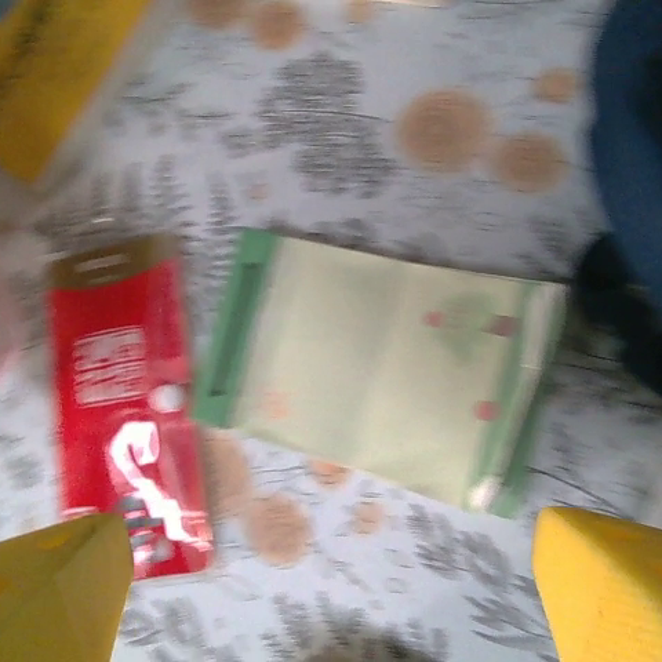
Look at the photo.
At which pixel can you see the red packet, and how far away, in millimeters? 130,415, 256 mm
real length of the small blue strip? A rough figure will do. I can't spot any small blue strip.
